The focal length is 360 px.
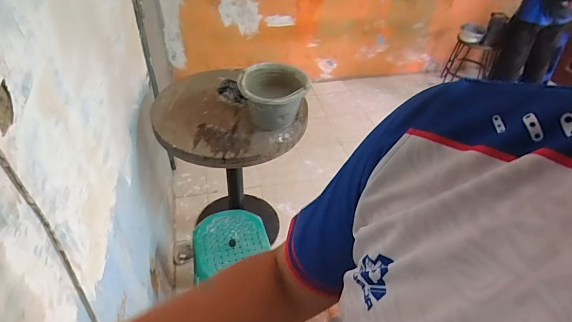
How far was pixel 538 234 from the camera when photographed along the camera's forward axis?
0.19 meters

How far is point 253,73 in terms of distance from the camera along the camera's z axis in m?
1.35

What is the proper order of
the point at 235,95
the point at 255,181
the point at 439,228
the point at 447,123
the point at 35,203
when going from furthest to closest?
1. the point at 255,181
2. the point at 235,95
3. the point at 35,203
4. the point at 447,123
5. the point at 439,228

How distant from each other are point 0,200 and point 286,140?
0.93 metres

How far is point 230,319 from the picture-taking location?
40.1 centimetres

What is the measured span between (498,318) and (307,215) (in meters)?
0.22

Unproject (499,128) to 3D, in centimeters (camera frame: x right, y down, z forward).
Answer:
(13.7, -2.1, 23.2)

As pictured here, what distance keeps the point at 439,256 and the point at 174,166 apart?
7.584 ft

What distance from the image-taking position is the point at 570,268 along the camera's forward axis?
0.17 metres

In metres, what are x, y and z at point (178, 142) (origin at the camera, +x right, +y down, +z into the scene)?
(-0.383, -0.068, 1.297)

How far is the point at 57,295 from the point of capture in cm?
58.5

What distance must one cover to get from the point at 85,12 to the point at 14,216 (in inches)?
24.69

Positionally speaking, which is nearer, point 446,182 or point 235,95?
point 446,182

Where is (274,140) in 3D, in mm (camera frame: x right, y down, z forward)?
(-42, -71, 1295)

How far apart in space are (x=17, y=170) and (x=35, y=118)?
0.388 feet

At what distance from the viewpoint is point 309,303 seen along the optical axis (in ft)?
1.38

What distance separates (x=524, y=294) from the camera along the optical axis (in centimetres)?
17.9

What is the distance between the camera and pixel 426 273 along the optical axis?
223 millimetres

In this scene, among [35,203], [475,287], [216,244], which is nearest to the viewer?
[475,287]

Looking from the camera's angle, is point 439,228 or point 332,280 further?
point 332,280

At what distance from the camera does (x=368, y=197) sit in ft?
0.89

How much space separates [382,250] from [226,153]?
1.02 meters

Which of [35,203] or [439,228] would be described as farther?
[35,203]
